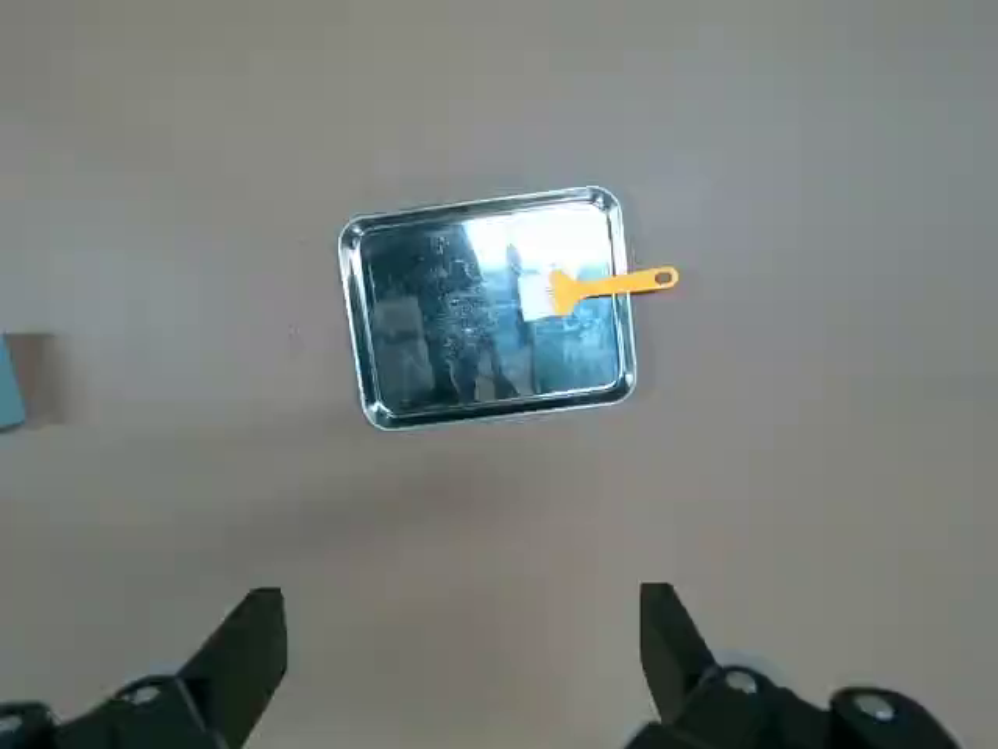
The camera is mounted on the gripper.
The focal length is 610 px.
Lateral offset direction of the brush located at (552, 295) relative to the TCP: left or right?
right
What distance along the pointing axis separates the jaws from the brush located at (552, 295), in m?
approx. 0.438m
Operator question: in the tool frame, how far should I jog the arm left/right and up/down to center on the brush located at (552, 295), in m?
0.057m right and 0.083m up
